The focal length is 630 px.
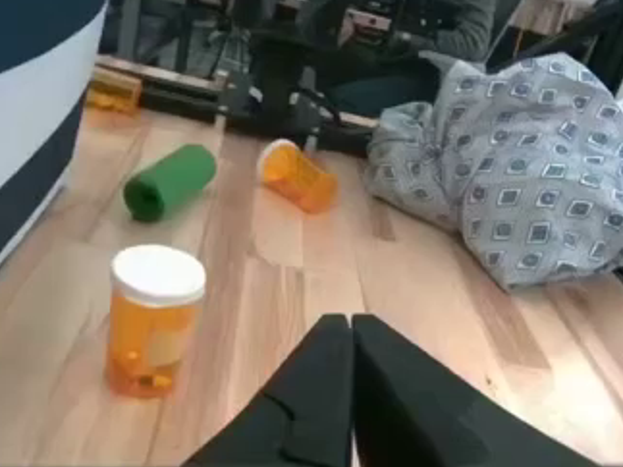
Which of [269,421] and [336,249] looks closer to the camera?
[269,421]

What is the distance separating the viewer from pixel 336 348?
0.295ft

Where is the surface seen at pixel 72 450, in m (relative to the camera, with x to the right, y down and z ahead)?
(-0.110, 0.100, 0.283)

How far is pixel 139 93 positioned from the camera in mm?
717

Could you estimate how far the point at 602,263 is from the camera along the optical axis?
21.32 inches

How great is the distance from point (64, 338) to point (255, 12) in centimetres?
31.9

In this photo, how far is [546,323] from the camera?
1.671 feet

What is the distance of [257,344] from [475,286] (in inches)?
8.97

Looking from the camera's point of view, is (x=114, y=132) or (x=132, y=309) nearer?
(x=132, y=309)

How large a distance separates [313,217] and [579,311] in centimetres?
24.7

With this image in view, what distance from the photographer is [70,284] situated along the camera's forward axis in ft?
1.29

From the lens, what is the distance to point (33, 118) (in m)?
0.35

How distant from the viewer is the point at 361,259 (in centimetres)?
52.5

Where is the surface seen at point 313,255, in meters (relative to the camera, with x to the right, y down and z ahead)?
(0.001, 0.018, 0.511)

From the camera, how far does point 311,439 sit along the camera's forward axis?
6.4 cm

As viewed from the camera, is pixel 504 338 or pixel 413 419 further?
pixel 504 338

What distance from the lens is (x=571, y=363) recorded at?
1.516 feet

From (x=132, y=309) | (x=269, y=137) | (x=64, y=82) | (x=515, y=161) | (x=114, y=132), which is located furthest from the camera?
(x=269, y=137)

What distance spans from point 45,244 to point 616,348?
440 mm

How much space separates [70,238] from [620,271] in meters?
0.53

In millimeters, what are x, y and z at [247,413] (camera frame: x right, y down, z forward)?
(-7, 20, 70)

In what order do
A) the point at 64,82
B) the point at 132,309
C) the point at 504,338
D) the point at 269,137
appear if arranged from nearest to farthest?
the point at 132,309
the point at 64,82
the point at 504,338
the point at 269,137
